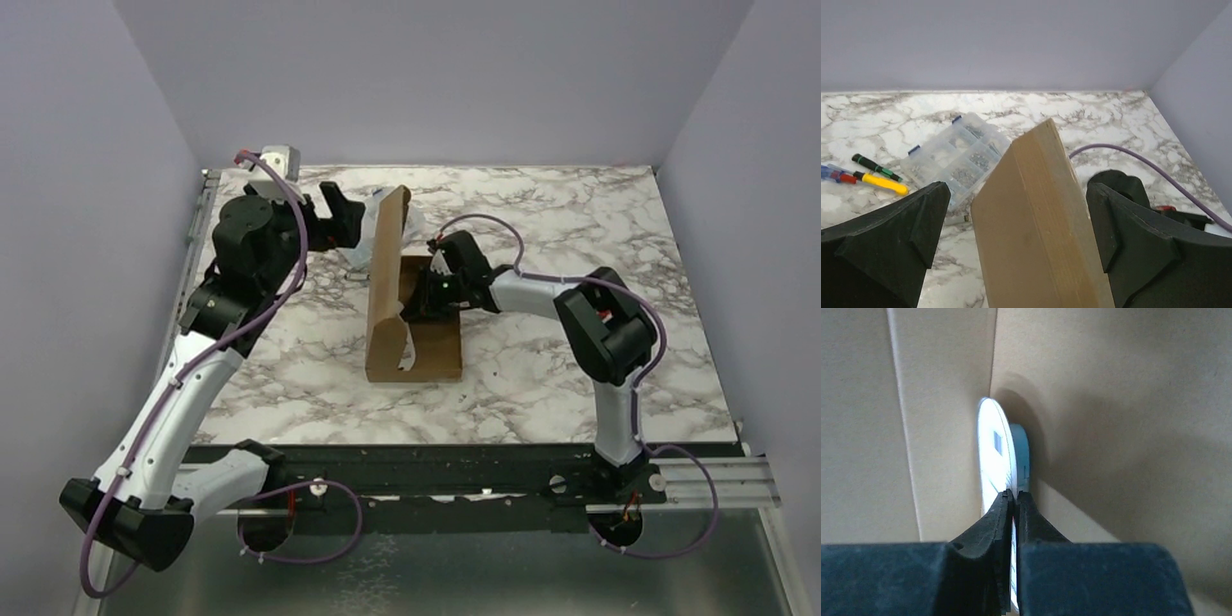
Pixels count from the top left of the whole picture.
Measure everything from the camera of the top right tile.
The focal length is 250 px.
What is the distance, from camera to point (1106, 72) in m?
0.784

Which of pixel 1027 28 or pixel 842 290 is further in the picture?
pixel 1027 28

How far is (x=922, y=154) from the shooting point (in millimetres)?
498

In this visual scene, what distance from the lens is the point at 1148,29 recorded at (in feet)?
2.216

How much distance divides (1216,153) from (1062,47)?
0.556 m

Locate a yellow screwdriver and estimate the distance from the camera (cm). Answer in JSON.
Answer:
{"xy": [879, 183], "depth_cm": 46.1}

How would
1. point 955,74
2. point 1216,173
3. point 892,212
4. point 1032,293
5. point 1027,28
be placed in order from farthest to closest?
point 1216,173 → point 955,74 → point 1027,28 → point 1032,293 → point 892,212

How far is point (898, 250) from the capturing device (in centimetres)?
9.3

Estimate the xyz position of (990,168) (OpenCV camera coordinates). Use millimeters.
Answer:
(-78, 24, 524)

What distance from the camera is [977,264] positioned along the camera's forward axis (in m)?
0.452

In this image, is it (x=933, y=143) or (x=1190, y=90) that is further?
(x=1190, y=90)

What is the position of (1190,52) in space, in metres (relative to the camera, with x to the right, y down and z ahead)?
(0.510, -0.330, 0.783)

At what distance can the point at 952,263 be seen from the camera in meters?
0.442

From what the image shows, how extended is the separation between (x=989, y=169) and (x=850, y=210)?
25.8 cm

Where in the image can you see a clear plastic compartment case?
[952, 154]

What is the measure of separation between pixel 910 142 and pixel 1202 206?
763 millimetres

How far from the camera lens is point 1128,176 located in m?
0.338

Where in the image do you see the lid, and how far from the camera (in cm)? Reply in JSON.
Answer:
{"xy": [1033, 218], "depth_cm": 27.3}

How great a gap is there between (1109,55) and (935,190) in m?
0.721

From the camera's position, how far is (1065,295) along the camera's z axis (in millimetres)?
233
